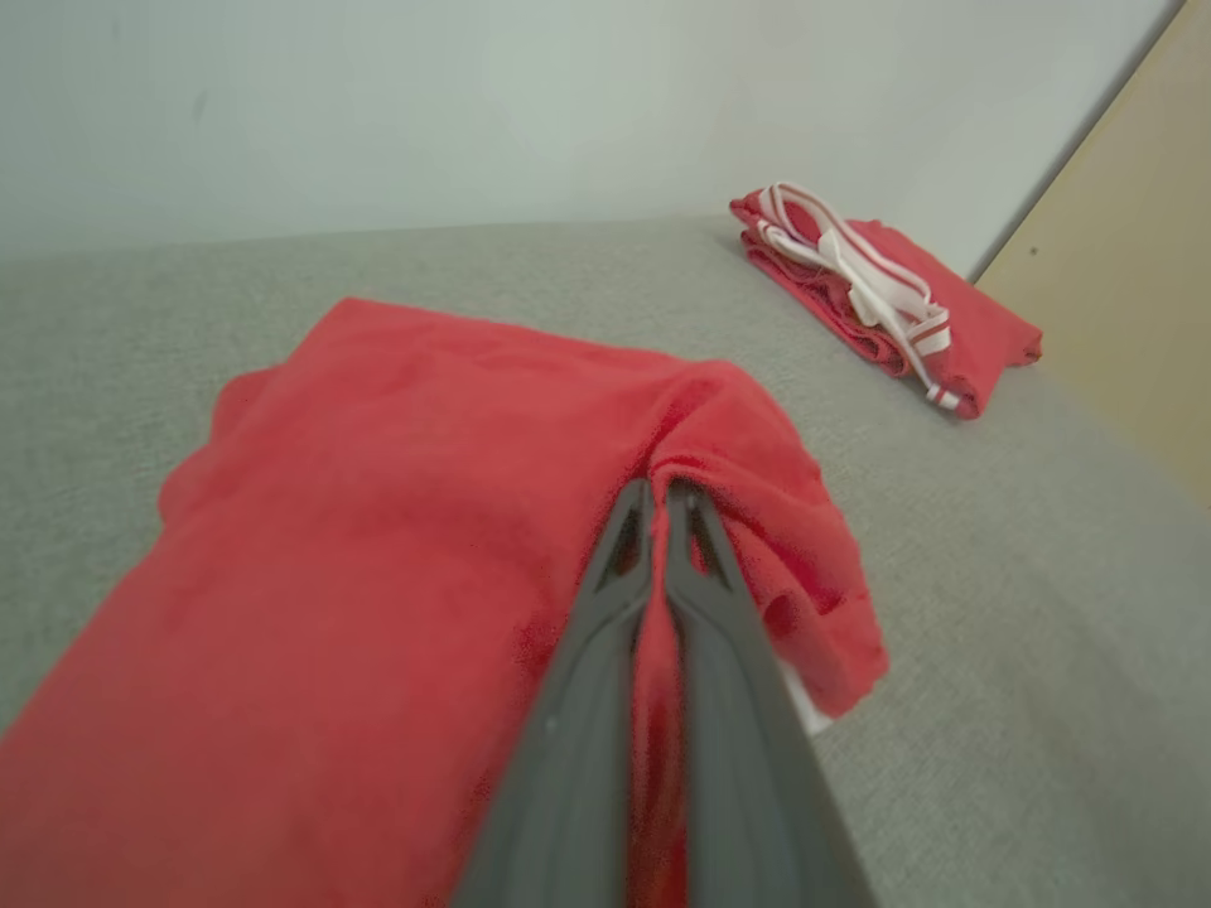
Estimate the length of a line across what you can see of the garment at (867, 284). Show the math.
True span ≈ 19.1 cm
Endpoints: (745, 198), (998, 376)
Span in the image = √((998 − 745)² + (376 − 198)²) = 309 px
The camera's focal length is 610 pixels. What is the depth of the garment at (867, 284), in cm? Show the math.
Depth = focal length × true span ÷ span in the image = 610 × 19.1 ÷ 309 = 37.7 cm
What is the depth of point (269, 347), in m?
0.213
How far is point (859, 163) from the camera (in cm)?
73.8
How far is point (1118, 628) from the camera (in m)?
0.273
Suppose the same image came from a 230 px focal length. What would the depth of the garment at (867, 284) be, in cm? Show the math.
Depth = focal length × true span ÷ span in the image = 230 × 19.1 ÷ 309 = 14.2 cm
